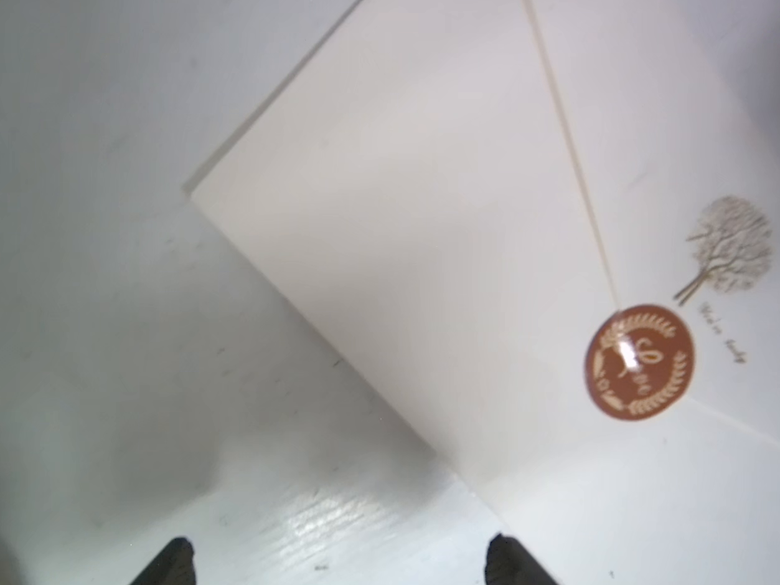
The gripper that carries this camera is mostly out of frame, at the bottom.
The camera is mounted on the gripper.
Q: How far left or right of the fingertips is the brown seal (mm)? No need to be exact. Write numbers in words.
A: Right seventy-four millimetres
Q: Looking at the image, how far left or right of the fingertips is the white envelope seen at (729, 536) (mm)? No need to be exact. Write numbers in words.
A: Right one hundred six millimetres
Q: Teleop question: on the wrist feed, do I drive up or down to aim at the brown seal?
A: Up
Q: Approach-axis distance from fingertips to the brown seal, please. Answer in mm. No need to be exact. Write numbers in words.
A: Thirty-one millimetres
